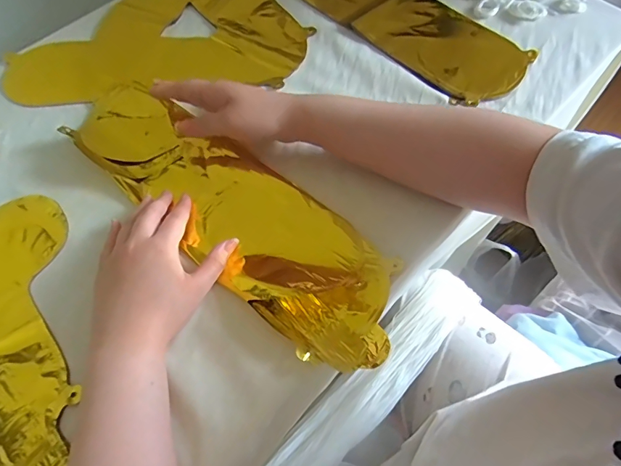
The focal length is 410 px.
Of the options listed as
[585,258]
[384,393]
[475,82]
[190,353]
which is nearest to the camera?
[585,258]

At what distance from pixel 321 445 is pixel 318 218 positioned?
1.023 ft

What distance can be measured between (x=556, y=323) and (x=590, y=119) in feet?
3.486

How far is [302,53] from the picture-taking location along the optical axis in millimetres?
529

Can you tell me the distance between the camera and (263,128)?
1.311 feet

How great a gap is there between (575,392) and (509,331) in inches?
12.12

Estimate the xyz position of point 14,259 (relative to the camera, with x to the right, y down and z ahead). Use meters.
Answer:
(-0.290, 0.026, 0.405)

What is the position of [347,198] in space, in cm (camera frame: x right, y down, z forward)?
(4.0, -3.7, 44.7)

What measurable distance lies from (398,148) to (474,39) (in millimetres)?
237

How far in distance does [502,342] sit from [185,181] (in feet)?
1.494

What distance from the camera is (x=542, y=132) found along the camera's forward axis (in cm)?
34.6

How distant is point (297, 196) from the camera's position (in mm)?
419

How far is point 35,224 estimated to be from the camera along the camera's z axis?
41.8 cm

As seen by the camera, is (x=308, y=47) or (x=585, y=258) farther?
(x=308, y=47)

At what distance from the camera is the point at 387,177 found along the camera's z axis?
41.9cm

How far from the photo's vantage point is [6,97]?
510 mm

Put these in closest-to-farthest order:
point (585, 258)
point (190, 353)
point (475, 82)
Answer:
point (585, 258) → point (190, 353) → point (475, 82)

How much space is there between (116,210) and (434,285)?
43.8 cm

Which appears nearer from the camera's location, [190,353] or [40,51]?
[190,353]

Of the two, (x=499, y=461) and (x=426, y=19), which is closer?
(x=499, y=461)

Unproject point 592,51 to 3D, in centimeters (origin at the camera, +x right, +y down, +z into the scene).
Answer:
(35.8, -23.1, 52.5)

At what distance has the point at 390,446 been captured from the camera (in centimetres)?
59.6

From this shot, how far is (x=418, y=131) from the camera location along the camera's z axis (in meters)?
0.371
